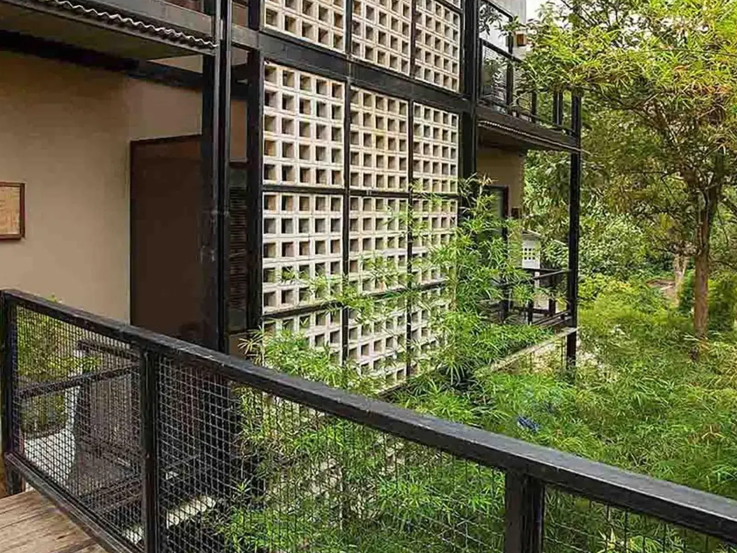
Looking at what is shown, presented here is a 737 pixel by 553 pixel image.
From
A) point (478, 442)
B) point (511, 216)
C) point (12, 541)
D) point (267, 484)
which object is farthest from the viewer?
point (511, 216)

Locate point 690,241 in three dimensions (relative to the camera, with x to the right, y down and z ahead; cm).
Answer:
(474, -51, 872)

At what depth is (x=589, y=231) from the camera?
1179 centimetres

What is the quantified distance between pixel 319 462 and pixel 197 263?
9.05 ft

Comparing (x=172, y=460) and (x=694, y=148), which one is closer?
(x=172, y=460)

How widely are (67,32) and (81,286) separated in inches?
69.0

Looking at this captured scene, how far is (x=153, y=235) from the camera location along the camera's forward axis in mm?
4787

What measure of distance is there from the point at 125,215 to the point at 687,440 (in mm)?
4202

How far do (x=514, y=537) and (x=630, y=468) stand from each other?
10.2ft

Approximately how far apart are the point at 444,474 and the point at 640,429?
2629 mm

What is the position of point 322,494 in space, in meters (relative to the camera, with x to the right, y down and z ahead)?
(-0.14, 0.70, 2.14)

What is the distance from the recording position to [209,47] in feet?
11.8

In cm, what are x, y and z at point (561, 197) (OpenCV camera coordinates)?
(316, -129, 989)

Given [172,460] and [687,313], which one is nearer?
[172,460]

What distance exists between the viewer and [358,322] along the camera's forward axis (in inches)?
172

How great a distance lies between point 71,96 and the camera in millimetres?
4447

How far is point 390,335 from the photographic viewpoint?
4.95m

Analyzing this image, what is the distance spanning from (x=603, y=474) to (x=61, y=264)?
4.21 m

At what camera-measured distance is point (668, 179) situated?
25.7 feet

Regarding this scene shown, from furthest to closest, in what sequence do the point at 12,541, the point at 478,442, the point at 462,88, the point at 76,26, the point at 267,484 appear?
the point at 462,88 > the point at 76,26 > the point at 12,541 > the point at 267,484 > the point at 478,442

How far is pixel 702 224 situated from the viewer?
7.22m

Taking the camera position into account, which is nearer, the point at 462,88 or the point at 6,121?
the point at 6,121

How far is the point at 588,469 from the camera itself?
1222 mm
